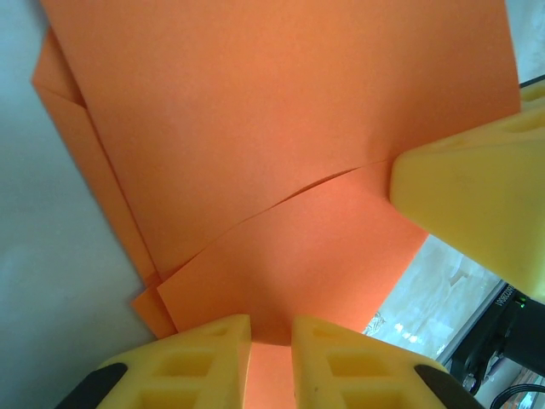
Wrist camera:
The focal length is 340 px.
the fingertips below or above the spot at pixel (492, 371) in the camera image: above
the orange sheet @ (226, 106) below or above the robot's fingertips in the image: above
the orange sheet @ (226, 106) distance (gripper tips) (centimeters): 6.2
